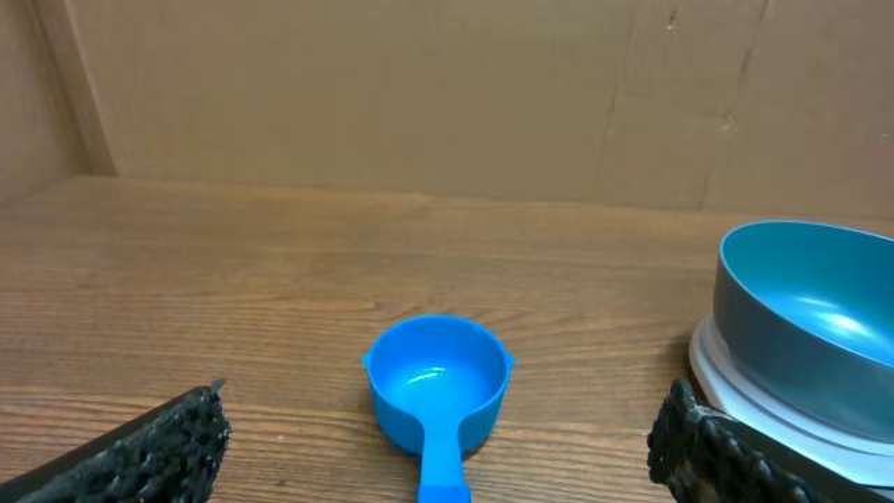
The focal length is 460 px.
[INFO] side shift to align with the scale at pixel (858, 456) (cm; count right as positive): 23
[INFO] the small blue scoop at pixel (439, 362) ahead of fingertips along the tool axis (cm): 18
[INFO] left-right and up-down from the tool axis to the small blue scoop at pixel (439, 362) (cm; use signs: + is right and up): (-1, -14)
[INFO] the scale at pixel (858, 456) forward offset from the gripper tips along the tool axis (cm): 11
